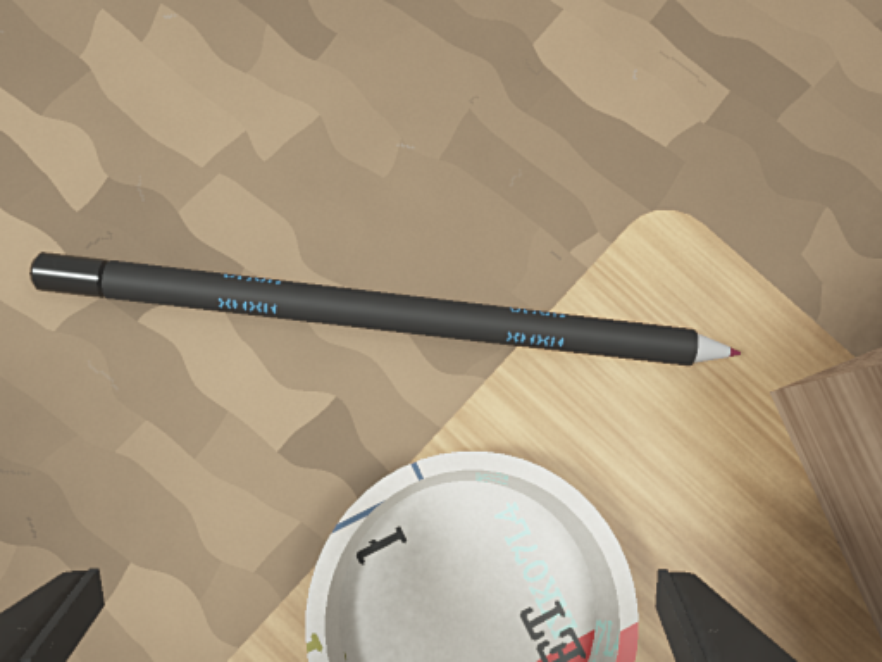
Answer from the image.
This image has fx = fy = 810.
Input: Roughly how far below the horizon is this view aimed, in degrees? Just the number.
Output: 79
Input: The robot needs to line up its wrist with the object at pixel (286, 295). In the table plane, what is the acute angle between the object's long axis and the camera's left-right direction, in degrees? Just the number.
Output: 6
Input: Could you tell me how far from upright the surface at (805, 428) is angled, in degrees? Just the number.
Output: 0
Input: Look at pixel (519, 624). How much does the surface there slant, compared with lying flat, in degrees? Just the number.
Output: 0
